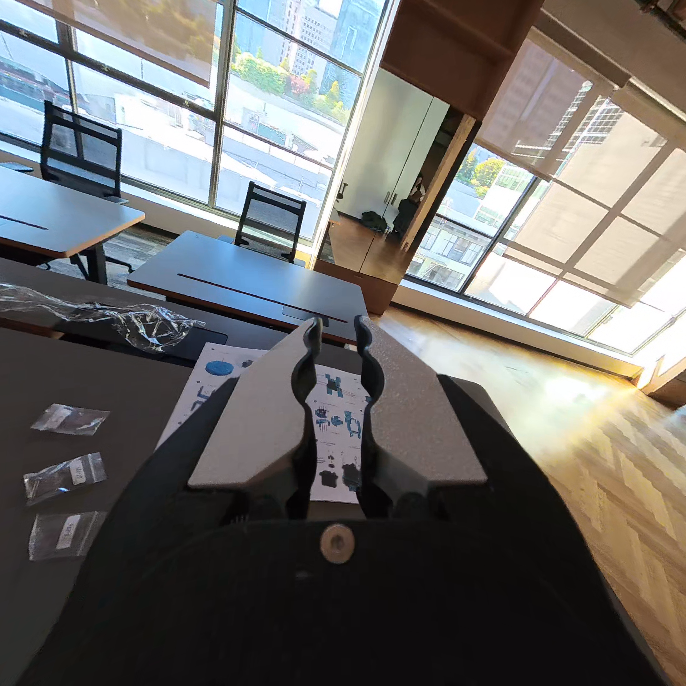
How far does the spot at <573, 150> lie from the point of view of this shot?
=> 3.09 meters.
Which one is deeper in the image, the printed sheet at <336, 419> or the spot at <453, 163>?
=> The spot at <453, 163>.
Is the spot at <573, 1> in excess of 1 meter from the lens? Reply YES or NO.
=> YES.
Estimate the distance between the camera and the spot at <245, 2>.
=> 2.33 meters.
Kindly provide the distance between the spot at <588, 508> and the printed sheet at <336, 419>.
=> 2.67 meters.
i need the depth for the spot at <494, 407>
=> 0.76 meters.
